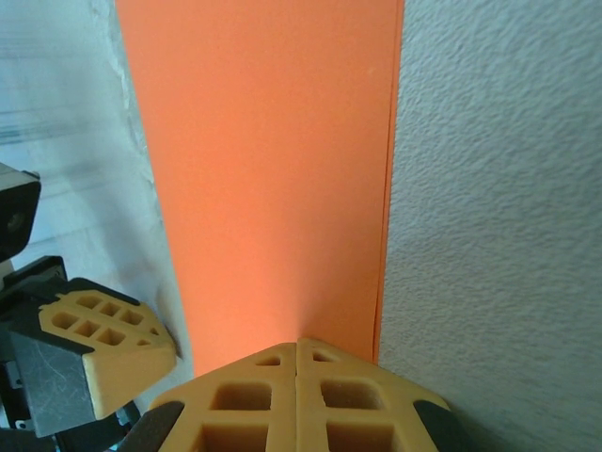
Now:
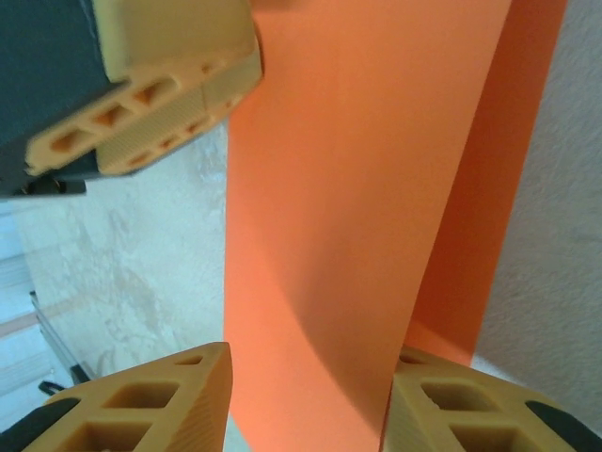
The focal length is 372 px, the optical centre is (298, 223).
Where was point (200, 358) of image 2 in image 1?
on the gripper
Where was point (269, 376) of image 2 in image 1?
hidden
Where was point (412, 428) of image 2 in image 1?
on the gripper
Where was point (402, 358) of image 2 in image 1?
on the gripper
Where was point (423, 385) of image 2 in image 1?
on the gripper
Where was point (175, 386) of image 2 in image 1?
on the gripper
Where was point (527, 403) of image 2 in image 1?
on the gripper
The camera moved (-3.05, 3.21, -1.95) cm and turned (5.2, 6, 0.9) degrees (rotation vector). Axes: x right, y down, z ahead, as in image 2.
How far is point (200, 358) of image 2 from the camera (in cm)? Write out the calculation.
Same point in image 1: it moves with the camera, so can't triangulate
Depth by eye ≈ 8.2 cm
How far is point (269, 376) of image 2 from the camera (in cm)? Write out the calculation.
Same point in image 1: hidden, so can't triangulate
Depth by eye ≈ 14.7 cm
